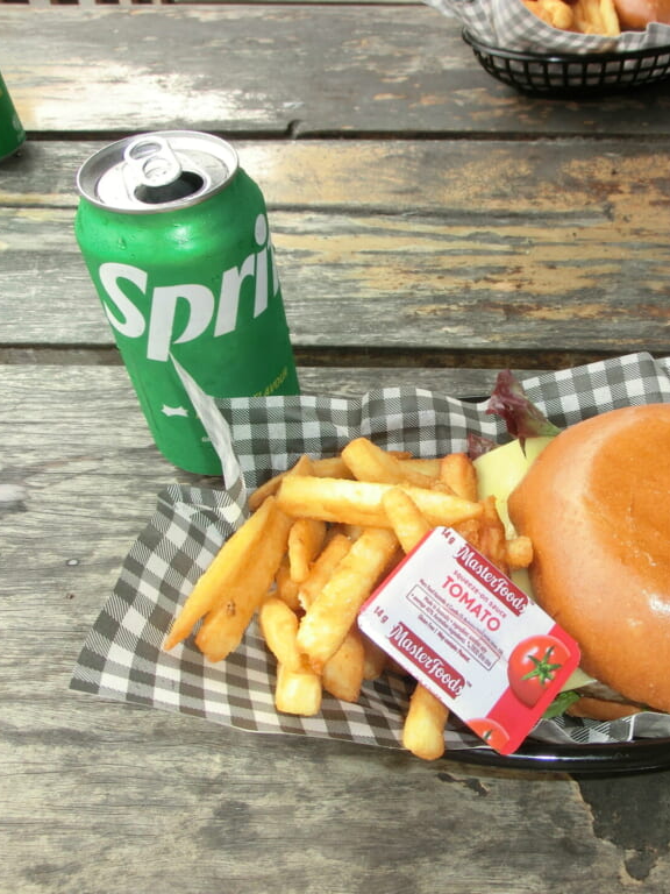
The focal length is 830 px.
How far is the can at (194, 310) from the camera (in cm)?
32.7
